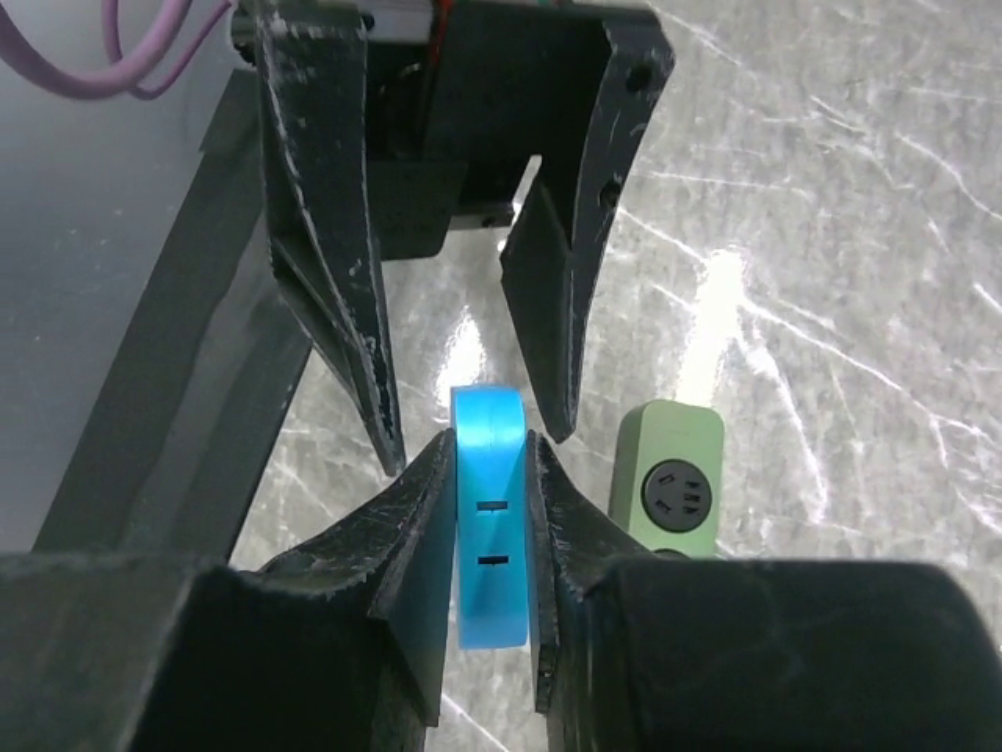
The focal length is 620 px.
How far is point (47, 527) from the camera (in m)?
0.37
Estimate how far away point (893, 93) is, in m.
0.38
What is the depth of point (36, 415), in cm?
38.5
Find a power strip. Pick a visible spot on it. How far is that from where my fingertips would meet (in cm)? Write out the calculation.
Where the fingertips would meet: pixel (490, 449), depth: about 14.9 cm
Power strip: pixel (669, 472), depth: about 31.1 cm
Forward = object depth - fingertip depth = 31.1 - 14.9 = 16.2 cm
Right of the fingertips: about 8.4 cm
Down from the fingertips: about 3.2 cm
Distance = sqrt(forward^2 + right^2 + down^2) = sqrt(16.2^2 + 8.4^2 + 3.2^2) = 18.5 cm
